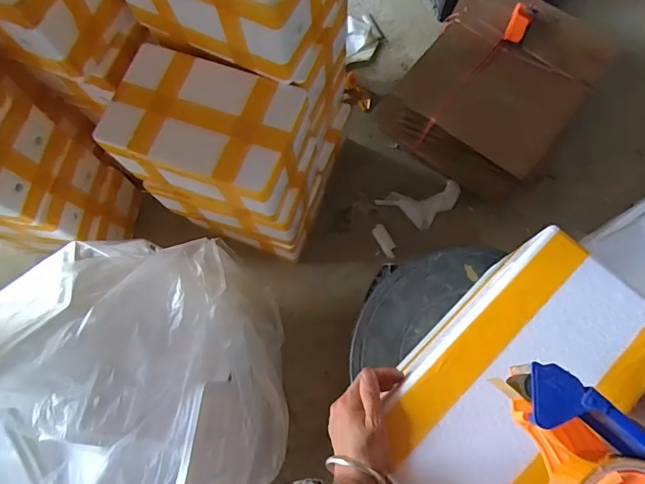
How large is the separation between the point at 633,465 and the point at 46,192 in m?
0.992

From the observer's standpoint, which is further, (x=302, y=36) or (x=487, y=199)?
(x=487, y=199)

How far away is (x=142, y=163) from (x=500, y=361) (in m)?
0.684

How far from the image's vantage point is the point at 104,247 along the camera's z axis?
899mm

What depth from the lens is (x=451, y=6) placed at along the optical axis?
53.63 inches

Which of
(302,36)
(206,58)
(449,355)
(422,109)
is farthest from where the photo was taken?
(422,109)

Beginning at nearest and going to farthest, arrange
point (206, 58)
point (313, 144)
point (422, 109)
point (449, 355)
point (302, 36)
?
1. point (449, 355)
2. point (302, 36)
3. point (206, 58)
4. point (313, 144)
5. point (422, 109)

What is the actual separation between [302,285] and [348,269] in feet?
0.446

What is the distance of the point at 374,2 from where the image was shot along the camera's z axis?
1.483 metres

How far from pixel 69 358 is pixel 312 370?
588 mm

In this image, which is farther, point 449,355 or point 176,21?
point 176,21

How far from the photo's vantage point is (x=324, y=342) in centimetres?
113.9

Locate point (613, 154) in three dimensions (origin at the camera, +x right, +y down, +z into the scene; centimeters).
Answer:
(88.9, -26.7, 128.8)

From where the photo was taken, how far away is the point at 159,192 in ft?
3.007

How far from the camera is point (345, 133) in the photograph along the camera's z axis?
1.270 meters

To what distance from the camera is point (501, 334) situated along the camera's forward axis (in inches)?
17.55

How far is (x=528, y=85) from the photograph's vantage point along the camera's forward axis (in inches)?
45.35

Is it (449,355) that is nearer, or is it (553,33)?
(449,355)

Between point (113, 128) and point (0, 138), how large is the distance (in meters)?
0.203

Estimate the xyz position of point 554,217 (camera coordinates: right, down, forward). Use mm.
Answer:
(633, -68, 1148)

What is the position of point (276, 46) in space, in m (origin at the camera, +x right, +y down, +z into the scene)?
(-0.073, -0.312, 0.673)

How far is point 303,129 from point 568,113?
0.752 metres

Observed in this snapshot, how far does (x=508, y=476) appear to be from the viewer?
0.406 meters
